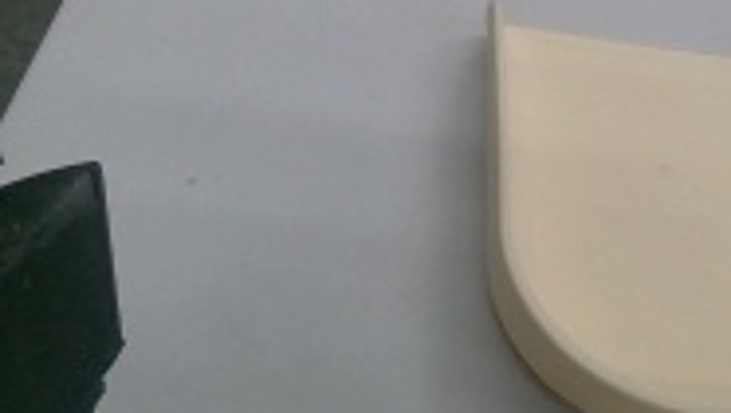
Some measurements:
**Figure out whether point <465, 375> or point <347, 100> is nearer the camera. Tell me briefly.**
Point <465, 375> sits closer.

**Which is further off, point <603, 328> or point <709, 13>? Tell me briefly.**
That's point <709, 13>.

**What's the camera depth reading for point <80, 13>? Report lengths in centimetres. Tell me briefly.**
The camera is 20.4 centimetres from point <80, 13>.

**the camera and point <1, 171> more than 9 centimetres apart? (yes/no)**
Yes

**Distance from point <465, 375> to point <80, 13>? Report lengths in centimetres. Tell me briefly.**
About 12.4 centimetres.

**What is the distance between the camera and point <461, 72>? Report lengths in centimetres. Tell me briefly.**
Roughly 20.1 centimetres.

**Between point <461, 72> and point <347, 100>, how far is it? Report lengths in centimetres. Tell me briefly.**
Best guess: 2.9 centimetres.

